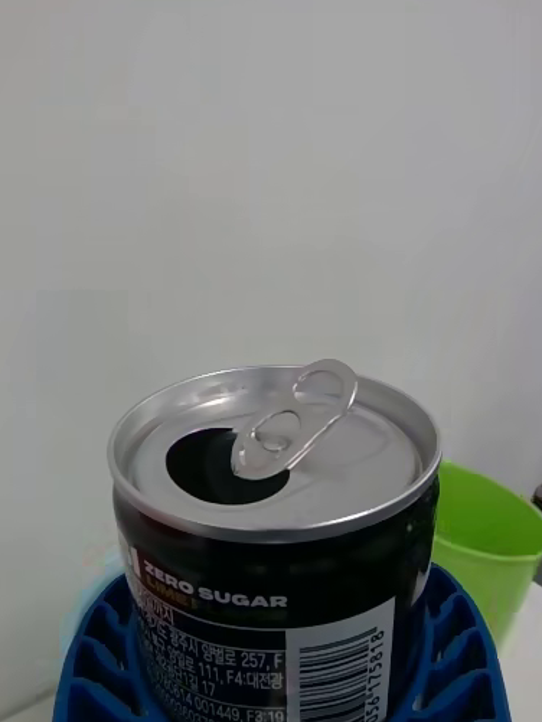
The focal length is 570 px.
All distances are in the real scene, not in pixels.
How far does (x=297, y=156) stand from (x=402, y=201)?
0.539 feet

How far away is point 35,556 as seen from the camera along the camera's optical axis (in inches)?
17.18

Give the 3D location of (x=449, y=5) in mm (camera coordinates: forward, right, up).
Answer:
(536, 167, 334)

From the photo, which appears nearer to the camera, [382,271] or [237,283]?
[237,283]

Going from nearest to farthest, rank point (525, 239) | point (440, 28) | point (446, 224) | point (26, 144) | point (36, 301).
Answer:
point (26, 144), point (36, 301), point (440, 28), point (446, 224), point (525, 239)

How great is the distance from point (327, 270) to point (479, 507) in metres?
0.289

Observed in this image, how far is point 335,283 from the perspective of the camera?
1.853 feet

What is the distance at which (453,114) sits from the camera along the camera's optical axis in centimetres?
59.8

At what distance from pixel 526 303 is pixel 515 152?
0.910ft

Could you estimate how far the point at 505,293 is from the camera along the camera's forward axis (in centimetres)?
83.5

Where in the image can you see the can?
[276, 569]

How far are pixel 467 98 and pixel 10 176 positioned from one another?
1.583ft

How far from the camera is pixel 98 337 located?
0.409m

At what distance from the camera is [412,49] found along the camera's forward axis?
1.718 feet

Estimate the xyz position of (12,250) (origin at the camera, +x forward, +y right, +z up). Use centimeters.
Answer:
(35.0, -15.7, 6.7)

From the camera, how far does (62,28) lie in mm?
329

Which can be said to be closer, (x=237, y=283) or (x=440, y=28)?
(x=237, y=283)

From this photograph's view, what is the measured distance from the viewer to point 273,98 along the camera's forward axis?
17.33 inches
